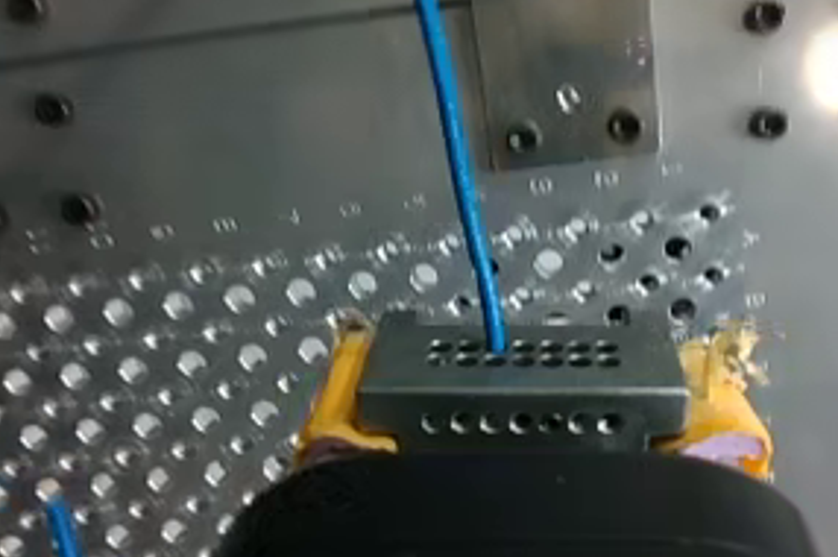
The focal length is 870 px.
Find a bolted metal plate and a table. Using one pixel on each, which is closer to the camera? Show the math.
Bolted metal plate: at (561, 39), depth ≈ 25.6 cm
Table: at (121, 332), depth ≈ 28.9 cm
Compare the depths: 25.6 < 28.9
Closer: bolted metal plate
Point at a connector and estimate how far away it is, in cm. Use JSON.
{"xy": [514, 388], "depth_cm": 11.4}
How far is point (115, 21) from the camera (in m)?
0.26
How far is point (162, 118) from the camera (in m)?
0.27
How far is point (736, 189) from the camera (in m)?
0.27
